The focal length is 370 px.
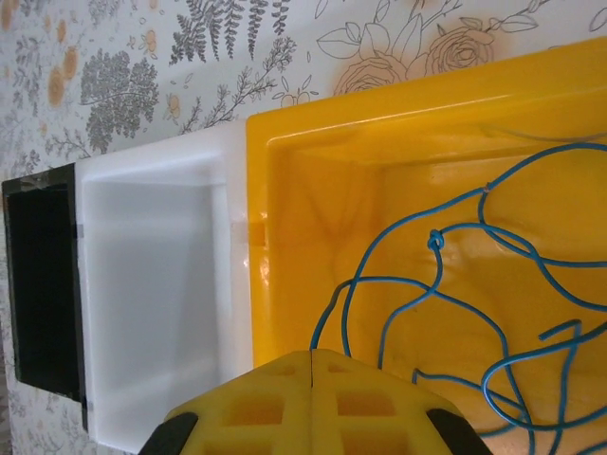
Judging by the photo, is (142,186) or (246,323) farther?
(142,186)

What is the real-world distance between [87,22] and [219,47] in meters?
0.191

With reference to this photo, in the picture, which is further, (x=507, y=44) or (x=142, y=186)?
(x=142, y=186)

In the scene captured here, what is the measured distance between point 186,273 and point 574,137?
0.648 ft

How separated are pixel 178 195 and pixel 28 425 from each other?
496 millimetres

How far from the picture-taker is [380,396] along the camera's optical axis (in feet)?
0.233

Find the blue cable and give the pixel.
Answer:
[459, 300]

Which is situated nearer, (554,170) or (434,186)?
(554,170)

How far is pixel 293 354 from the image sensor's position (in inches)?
3.42

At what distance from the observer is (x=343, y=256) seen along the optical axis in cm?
13.4

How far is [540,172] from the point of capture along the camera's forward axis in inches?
5.08

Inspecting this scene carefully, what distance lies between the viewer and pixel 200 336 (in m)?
0.229

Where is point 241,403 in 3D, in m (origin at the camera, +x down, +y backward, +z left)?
(0.034, -0.071, 0.013)

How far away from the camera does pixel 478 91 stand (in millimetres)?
73

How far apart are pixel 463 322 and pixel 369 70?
118mm

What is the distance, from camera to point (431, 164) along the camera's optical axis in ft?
0.491

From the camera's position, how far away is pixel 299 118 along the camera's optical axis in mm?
98

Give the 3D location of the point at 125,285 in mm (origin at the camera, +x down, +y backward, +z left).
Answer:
(31, -192, 94)
